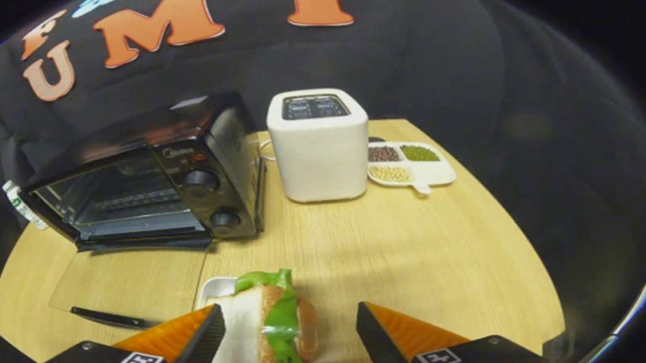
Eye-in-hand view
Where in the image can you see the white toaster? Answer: column 318, row 145
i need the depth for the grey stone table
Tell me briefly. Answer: I can't spot any grey stone table.
